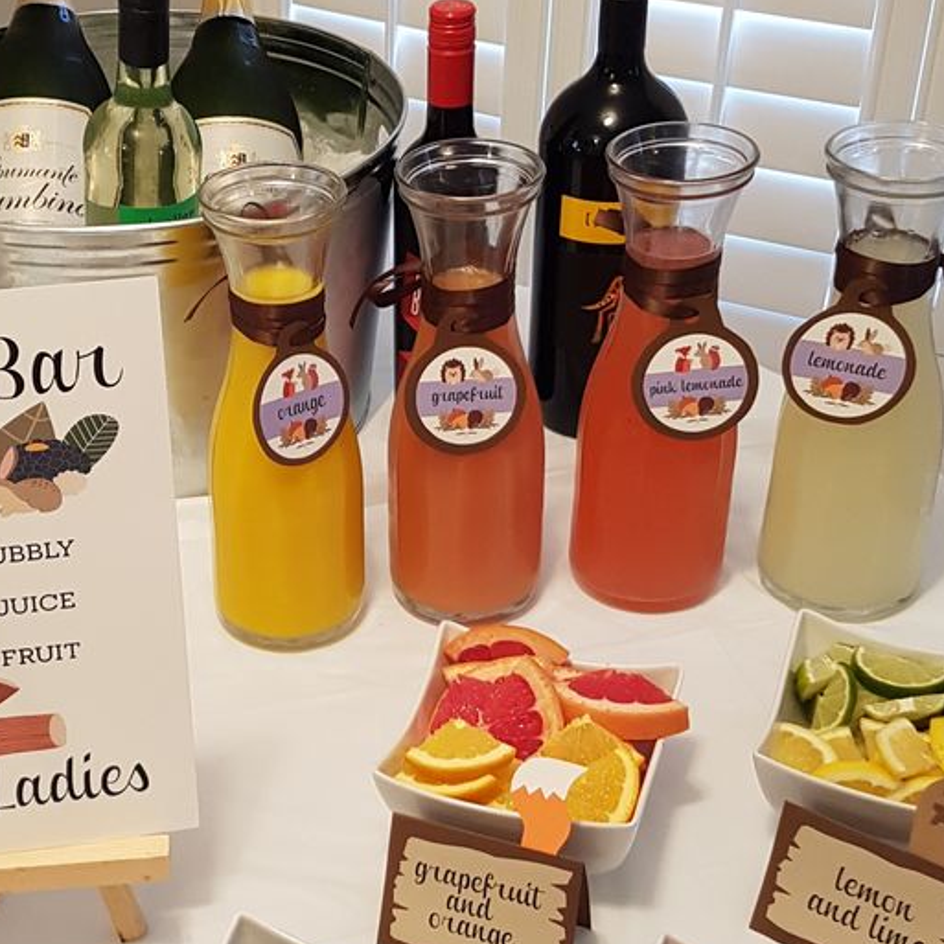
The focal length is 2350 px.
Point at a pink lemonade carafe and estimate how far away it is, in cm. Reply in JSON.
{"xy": [663, 379], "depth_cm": 125.4}
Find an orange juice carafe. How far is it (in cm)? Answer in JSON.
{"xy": [282, 416], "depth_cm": 121.6}
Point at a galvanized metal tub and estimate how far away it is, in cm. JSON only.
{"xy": [164, 253], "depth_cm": 129.3}
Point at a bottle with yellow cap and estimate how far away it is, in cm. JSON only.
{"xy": [587, 190], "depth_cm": 135.3}
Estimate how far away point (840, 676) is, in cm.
120.5
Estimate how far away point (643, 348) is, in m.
1.253
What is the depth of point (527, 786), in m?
1.119
